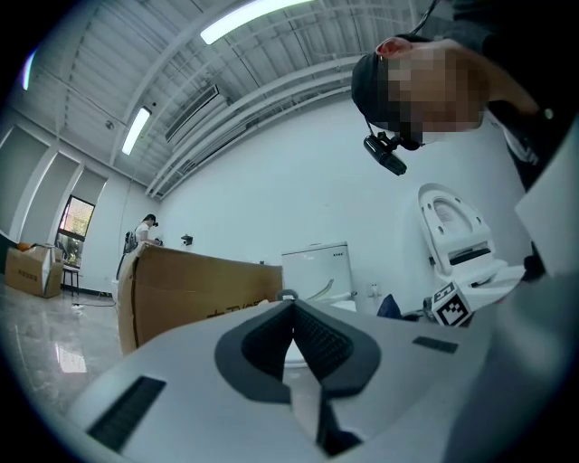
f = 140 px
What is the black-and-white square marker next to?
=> The white toilet
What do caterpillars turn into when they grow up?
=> Caterpillars turn into butterflies or moths.
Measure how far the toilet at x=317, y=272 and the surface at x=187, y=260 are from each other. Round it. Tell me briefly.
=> Taking depth into account, the toilet at x=317, y=272 and the surface at x=187, y=260 are 54 cm apart.
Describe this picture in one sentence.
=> A fisheye view past a dark gripper shows a person in a cap leaning over a white toilet with its seat raised, with cardboard boxes and another person farther back in a white-walled room.
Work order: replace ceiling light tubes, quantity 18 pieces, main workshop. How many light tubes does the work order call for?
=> 18 pieces
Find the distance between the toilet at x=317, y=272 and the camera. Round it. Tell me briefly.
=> The range from the camera to the toilet at x=317, y=272 is 64 cm.
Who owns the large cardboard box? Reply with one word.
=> Unknown
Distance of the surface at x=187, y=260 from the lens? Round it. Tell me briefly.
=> In camera coordinates, the surface at x=187, y=260 has a depth of 35 cm.
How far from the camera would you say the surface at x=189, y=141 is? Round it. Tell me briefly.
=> From the lens, the surface at x=189, y=141 is about 154 cm away.
